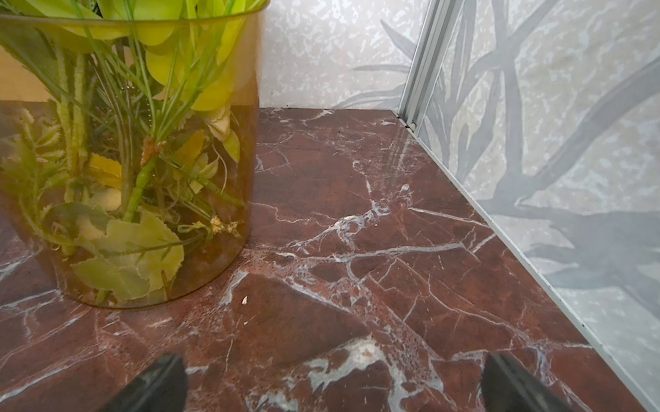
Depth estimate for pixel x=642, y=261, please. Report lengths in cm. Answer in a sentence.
Relative to the camera, pixel x=642, y=261 sits at a depth of 26.7 cm.
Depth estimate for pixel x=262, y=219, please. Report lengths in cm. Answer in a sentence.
Relative to the camera, pixel x=262, y=219 sits at a depth of 28.2 cm.
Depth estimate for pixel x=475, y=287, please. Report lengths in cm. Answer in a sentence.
Relative to the camera, pixel x=475, y=287 sits at a depth of 26.5 cm.
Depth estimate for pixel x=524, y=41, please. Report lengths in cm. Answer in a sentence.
Relative to the camera, pixel x=524, y=41 sits at a depth of 34.6 cm.
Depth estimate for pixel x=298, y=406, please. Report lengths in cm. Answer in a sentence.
Relative to the camera, pixel x=298, y=406 sits at a depth of 18.4 cm.
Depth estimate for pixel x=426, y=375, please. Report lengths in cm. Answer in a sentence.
Relative to the camera, pixel x=426, y=375 sits at a depth of 20.8 cm.
